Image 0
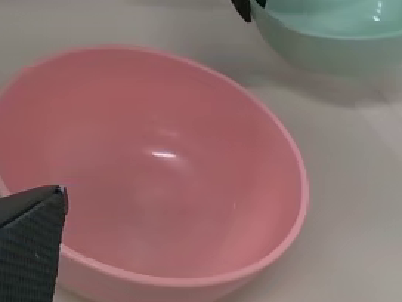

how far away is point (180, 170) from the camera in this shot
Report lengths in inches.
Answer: The picture puts point (180, 170) at a depth of 12.0 inches.
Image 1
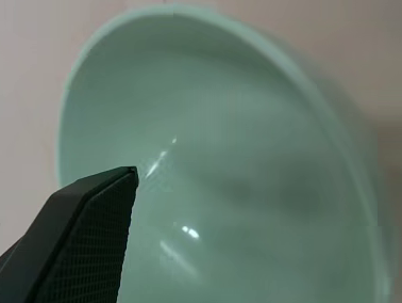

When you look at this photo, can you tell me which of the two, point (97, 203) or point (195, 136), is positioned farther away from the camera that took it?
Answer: Out of point (97, 203) and point (195, 136), the one further from the camera is point (195, 136).
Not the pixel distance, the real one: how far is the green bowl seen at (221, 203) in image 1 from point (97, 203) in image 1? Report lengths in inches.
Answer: The 3D distance between the green bowl seen at (221, 203) in image 1 and point (97, 203) in image 1 comes to 3.8 inches.
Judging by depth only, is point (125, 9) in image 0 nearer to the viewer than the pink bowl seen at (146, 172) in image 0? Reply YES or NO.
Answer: NO
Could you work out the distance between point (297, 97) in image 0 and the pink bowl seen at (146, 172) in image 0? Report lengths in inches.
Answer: The pink bowl seen at (146, 172) in image 0 lies at a distance from point (297, 97) in image 0 of about 5.8 inches.
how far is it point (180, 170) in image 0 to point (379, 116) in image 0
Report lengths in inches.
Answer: The estimated distance from point (379, 116) in image 0 to point (180, 170) in image 0 is 7.2 inches.
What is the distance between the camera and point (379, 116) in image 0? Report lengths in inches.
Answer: Point (379, 116) in image 0 has a depth from the camera of 16.4 inches.
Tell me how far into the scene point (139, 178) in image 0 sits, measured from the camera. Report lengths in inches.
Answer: Point (139, 178) in image 0 sits 11.6 inches from the camera.
